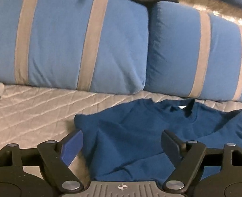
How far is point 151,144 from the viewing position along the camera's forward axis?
1.162ft

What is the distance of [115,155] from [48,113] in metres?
0.21

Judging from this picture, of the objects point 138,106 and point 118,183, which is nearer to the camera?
point 118,183

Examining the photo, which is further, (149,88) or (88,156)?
(149,88)

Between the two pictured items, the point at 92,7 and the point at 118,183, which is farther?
the point at 92,7

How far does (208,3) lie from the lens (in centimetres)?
58.5

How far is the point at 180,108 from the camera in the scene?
50.1cm

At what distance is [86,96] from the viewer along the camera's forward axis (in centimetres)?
51.7

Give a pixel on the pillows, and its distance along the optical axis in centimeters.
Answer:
(67, 36), 44.6 centimeters

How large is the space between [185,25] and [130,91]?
0.28m

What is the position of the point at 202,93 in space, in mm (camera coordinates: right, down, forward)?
(292, -16, 583)

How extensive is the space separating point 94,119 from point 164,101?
228mm

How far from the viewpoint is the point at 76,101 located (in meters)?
0.49

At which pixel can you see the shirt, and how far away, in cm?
[148,138], 36.7 cm

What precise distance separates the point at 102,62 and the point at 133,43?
4.32 inches

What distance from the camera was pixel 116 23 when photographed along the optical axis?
18.86 inches

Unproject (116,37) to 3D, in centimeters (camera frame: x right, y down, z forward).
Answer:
(-1.1, -17.6, 48.6)

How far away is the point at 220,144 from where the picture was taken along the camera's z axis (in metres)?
0.39

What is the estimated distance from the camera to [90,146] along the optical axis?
1.068 feet
